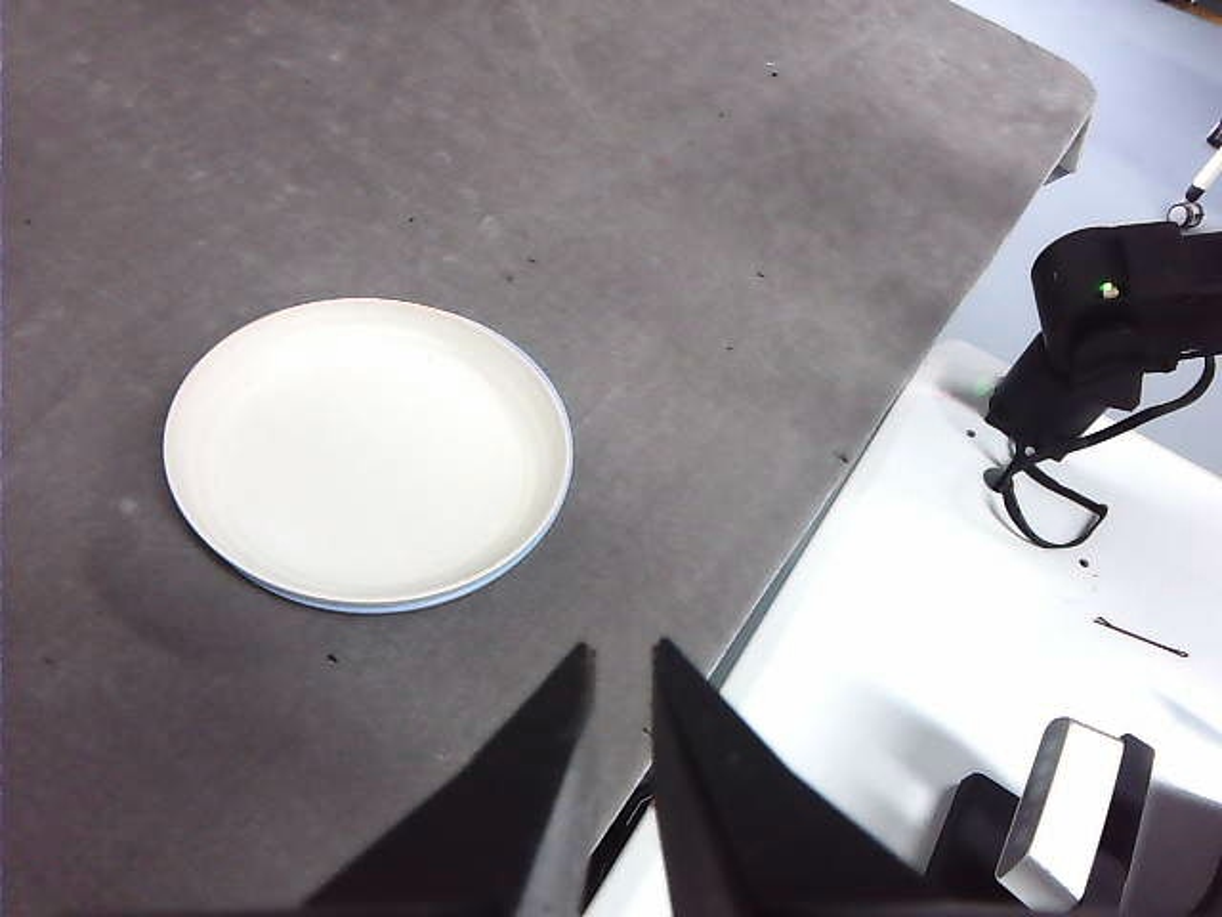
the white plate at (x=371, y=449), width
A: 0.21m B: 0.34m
A: 0.21m

